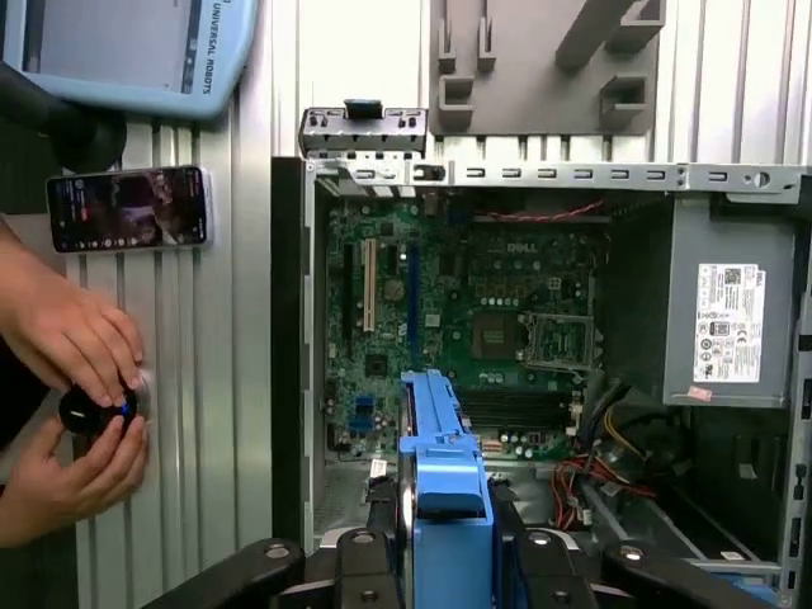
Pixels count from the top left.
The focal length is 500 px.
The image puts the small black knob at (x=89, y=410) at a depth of 46.7 cm.
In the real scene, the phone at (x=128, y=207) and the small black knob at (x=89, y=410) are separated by 19.7 cm, point to point.
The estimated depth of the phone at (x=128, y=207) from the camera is 48.7 cm.
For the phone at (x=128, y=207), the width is 7.6 cm.
